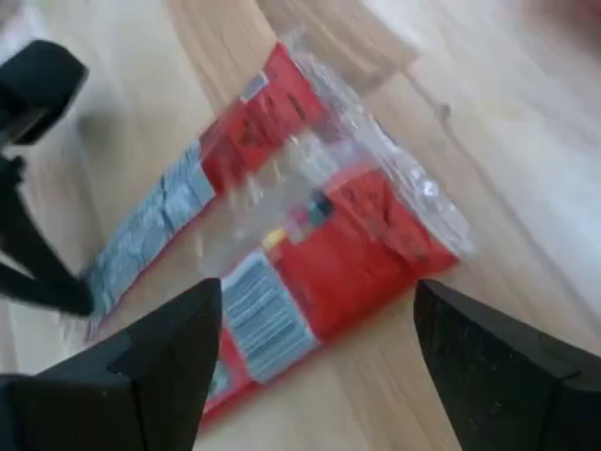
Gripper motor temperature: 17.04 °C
### What distance separates the bag at x=291, y=238 from the camera?
The camera sees the bag at x=291, y=238 at a depth of 14.9cm.

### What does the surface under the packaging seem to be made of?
It looks like wood, or something with a wood-grain finish.

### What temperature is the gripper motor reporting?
The gripper motor is reporting 17.04 °C.

### What's the spatial distance between the point at x=396, y=186 and the bag at x=291, y=238?
A string stretched from the point at x=396, y=186 to the bag at x=291, y=238 would measure 4.1cm.

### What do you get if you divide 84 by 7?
84 divided by 7 is 12.

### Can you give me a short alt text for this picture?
A blurry close-up of red and clear plastic packaging lying on a wood-look surface between dark gripper fingers.

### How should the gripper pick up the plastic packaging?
Gently, pinching it without tearing

